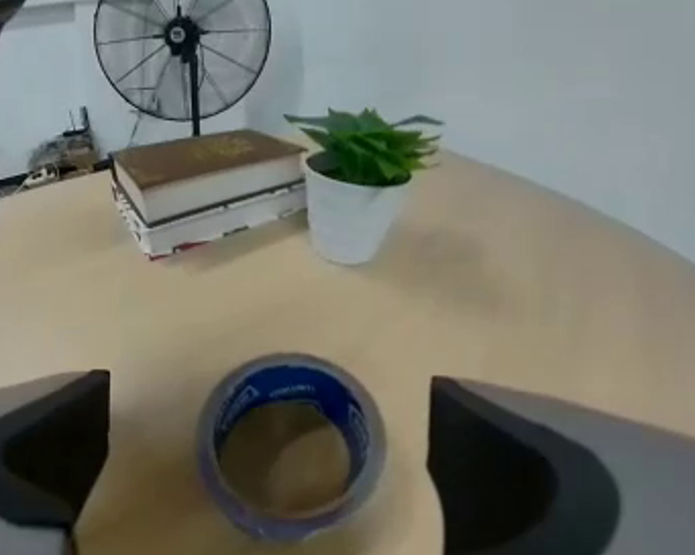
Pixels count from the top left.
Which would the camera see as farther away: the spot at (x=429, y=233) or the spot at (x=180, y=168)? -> spot at (x=429, y=233)
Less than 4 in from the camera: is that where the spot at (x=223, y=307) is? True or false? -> False
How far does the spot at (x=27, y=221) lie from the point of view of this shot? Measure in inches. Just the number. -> 10.5
